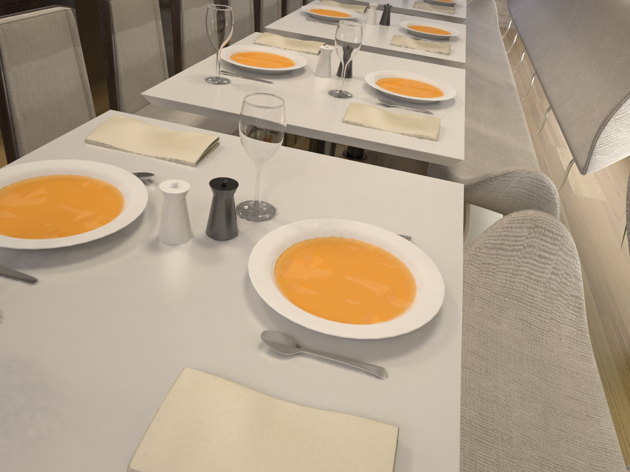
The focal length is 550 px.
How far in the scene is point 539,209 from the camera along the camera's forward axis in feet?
5.67

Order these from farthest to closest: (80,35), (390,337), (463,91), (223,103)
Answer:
(80,35) → (463,91) → (223,103) → (390,337)

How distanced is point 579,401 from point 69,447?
1033mm

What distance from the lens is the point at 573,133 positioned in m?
2.12

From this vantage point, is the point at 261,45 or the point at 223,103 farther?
the point at 261,45

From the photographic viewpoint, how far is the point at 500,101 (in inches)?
120

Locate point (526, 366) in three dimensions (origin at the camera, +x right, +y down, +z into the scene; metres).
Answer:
(0.47, 0.34, 1.22)

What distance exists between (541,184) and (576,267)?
349 millimetres

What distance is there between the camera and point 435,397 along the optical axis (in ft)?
2.36

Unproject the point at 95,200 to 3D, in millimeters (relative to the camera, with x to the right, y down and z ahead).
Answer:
(-406, -23, 1007)

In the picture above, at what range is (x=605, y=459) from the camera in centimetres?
106

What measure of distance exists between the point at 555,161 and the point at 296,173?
113 inches

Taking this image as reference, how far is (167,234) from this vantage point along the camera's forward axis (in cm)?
94

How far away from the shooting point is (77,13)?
300 cm

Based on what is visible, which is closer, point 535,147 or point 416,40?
point 416,40

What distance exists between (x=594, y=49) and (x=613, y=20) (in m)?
0.18

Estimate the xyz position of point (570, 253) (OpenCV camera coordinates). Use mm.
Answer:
(642, 101, 1369)

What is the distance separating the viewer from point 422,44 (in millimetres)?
2572

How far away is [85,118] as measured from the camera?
1946 mm

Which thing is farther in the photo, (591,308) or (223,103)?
(591,308)

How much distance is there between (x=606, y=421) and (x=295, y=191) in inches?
32.2

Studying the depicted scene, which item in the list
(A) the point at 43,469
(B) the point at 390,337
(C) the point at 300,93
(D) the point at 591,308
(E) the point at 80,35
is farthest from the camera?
(E) the point at 80,35

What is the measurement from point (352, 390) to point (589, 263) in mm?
2189
